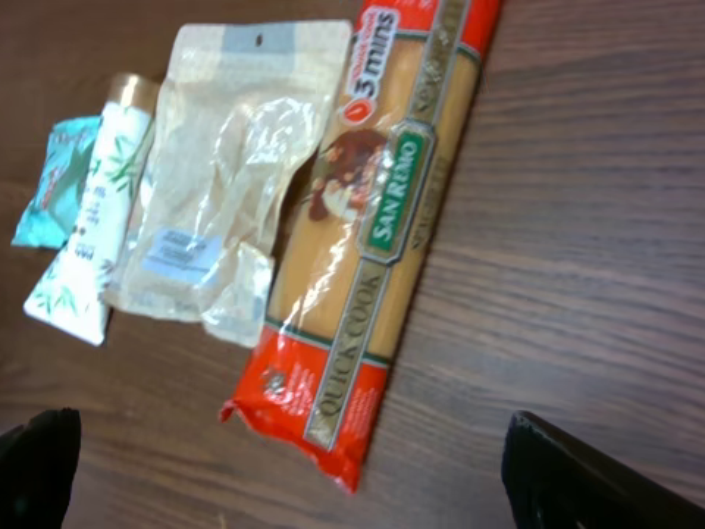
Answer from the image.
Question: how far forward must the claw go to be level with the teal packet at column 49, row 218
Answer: 30.2 cm.

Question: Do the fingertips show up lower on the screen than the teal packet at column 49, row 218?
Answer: Yep.

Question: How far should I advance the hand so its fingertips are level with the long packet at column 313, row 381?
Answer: 13.2 cm.

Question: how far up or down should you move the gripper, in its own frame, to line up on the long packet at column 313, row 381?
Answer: 9.1 cm down.

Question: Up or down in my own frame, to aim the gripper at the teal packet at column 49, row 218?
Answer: Down.

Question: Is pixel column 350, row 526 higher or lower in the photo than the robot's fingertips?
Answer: Lower.

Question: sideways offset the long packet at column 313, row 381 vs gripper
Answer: 1.2 cm to the right.

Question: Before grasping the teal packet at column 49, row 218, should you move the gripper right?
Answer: Nope.

